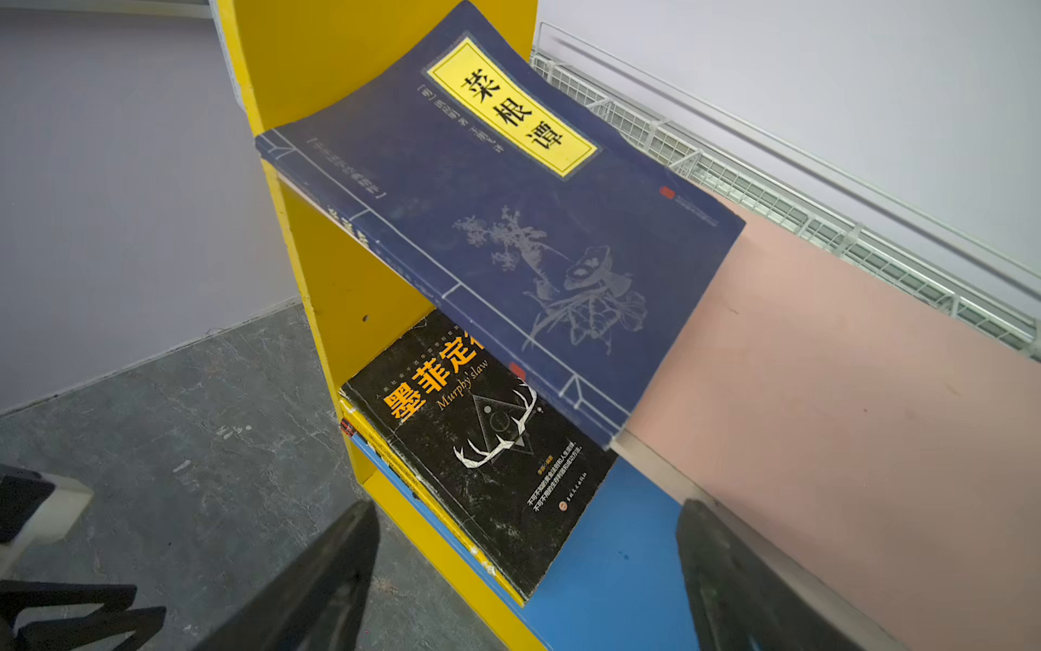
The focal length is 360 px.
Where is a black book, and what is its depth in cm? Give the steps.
Pixel: (507, 466)
Endpoints: (391, 345), (570, 532)
Apparent size = √((570 − 391)² + (532 − 345)²) = 259 px
True size ≈ 20.8 cm
Distance = focal length × true size ÷ apparent size = 360 × 20.8 ÷ 259 = 28.9 cm
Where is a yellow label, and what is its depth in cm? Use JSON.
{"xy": [464, 73], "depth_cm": 19.1}
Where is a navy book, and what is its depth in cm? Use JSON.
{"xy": [561, 245], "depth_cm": 15.0}
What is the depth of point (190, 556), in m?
0.380
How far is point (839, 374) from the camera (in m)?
0.154
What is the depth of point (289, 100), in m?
0.163
